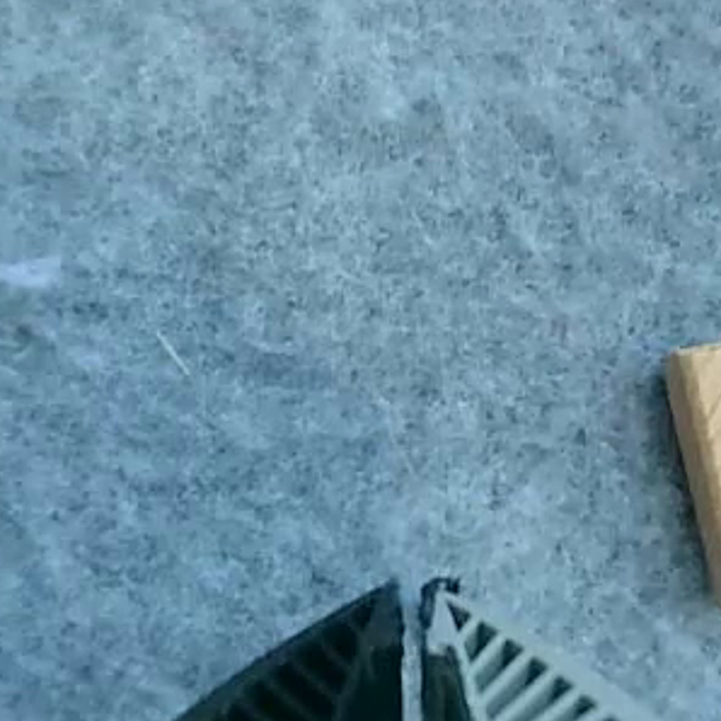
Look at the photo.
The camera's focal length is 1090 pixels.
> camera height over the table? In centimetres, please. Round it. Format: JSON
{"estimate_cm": 14}
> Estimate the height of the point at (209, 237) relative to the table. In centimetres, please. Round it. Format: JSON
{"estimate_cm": 0}
